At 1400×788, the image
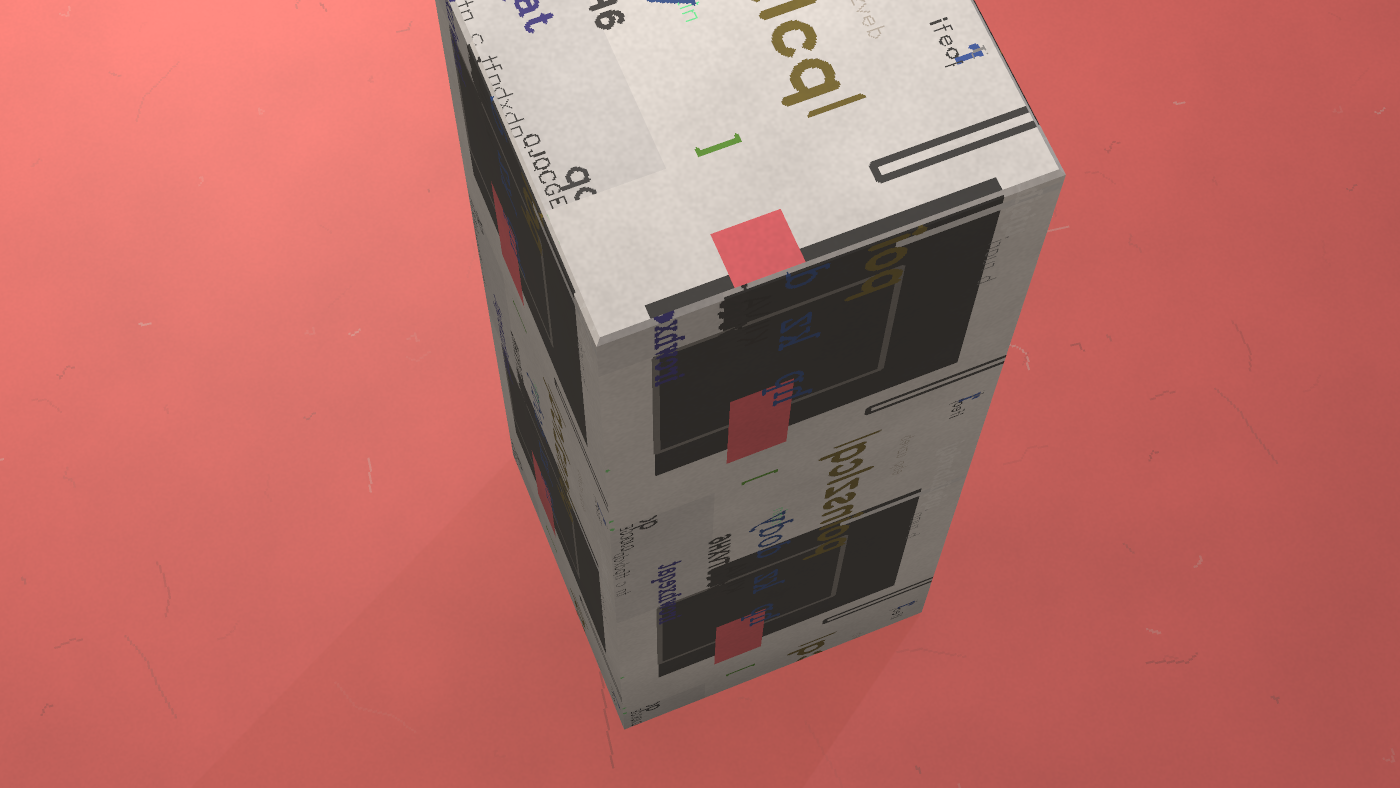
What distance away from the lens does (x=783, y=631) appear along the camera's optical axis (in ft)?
1.577

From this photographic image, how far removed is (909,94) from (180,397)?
25.2 centimetres

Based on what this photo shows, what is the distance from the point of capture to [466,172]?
398 millimetres

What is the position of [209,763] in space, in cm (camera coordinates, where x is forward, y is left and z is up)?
(49.8, 10.3, -7.8)

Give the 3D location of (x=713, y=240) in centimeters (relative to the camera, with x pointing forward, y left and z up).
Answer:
(31.9, -0.2, 2.1)

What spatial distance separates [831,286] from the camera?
32.8 cm

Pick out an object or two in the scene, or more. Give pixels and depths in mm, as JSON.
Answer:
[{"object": "box", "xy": [744, 305], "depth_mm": 321}]

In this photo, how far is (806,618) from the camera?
0.479 m

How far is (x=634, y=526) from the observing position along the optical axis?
38.6 centimetres

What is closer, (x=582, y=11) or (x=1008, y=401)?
(x=582, y=11)

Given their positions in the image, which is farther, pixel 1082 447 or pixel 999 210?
pixel 1082 447

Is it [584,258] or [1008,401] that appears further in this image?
[1008,401]

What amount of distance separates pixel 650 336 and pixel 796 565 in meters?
0.133

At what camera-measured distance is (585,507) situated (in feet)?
1.338

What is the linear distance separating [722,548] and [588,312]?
0.108 metres

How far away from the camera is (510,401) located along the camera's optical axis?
1.573 ft

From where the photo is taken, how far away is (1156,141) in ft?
1.829

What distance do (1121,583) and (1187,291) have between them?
7.3 cm
